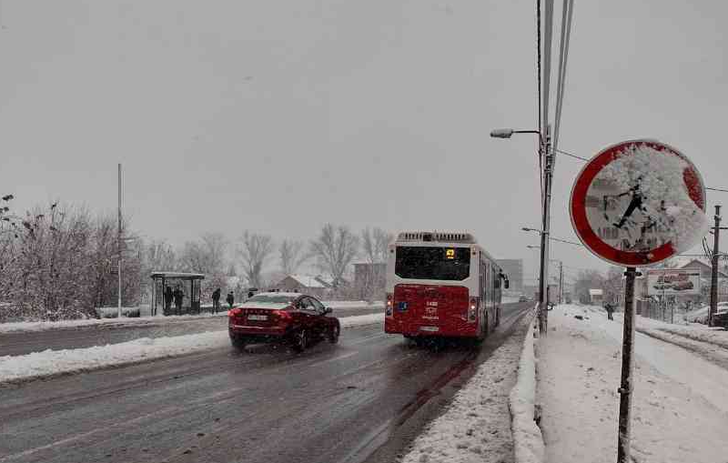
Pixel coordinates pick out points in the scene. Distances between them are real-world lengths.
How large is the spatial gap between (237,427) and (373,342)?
1199 centimetres

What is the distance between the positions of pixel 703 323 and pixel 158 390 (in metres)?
54.8

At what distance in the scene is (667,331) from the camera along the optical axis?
33947 millimetres

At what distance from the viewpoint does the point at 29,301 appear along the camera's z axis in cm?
2839

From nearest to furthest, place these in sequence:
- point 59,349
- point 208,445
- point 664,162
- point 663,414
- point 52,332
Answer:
point 664,162 < point 208,445 < point 663,414 < point 59,349 < point 52,332

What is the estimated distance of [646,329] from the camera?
3610cm

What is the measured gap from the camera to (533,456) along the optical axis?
469cm

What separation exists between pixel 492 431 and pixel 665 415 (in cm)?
267

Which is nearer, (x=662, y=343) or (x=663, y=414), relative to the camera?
(x=663, y=414)

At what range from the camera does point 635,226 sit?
13.7ft

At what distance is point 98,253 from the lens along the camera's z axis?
33592 millimetres

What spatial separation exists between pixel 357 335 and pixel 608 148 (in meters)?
18.0

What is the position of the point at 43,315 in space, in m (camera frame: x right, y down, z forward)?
(-16.55, 4.33, 28.64)

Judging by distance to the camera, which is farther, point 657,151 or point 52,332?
point 52,332

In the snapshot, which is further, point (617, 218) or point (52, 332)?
point (52, 332)

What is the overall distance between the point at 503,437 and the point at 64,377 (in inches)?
317

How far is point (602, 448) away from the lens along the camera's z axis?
564cm

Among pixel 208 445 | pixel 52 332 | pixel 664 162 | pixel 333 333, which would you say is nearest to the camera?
pixel 664 162

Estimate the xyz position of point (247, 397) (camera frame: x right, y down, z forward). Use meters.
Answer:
(-1.78, 2.56, 8.56)

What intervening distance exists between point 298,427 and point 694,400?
6723 mm

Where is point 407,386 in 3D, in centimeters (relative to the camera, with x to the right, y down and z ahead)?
(78, 281, 1019)

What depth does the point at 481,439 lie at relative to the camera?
20.4ft

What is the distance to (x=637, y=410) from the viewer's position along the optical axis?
744 centimetres
